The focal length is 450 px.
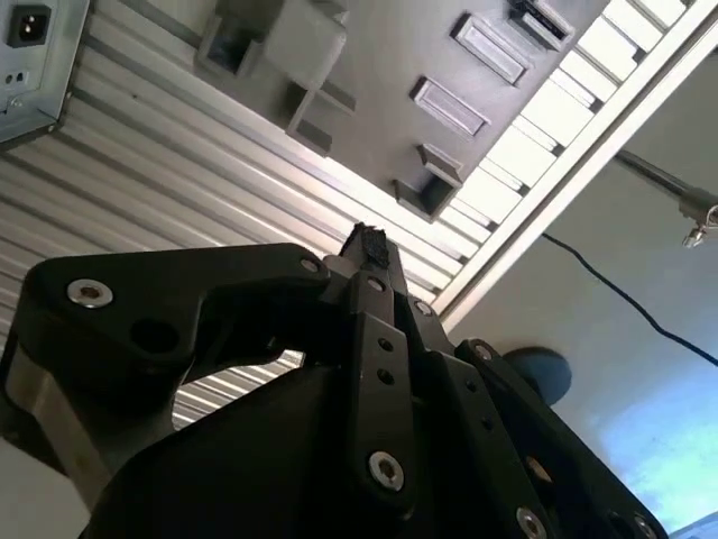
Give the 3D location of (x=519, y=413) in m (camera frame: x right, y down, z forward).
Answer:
(0.036, 0.032, 0.098)

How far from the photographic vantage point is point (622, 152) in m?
0.617

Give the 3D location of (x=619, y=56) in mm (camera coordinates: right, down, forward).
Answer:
(185, -150, 310)

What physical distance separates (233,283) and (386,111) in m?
0.268

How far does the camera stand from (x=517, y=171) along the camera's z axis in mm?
356

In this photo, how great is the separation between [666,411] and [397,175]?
185.2 centimetres

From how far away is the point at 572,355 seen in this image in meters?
1.517

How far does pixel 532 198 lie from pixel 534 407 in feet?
0.995

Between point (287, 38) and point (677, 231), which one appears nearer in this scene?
point (287, 38)

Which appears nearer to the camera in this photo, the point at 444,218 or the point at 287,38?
the point at 287,38

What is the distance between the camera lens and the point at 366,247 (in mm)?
144

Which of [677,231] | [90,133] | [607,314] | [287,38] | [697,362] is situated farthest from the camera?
[697,362]

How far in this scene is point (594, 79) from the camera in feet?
1.045

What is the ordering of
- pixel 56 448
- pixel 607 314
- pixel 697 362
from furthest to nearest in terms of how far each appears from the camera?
pixel 697 362, pixel 607 314, pixel 56 448

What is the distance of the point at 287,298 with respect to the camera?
0.330ft

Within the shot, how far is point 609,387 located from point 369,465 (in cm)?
183.7

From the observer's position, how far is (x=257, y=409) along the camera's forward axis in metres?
0.071

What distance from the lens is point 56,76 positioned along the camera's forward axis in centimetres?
31.0

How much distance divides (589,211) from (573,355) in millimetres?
548

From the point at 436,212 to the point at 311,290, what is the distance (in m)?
0.238

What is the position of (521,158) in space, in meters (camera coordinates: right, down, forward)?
(0.129, -0.087, 0.350)

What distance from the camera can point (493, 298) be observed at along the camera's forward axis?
54.54 inches
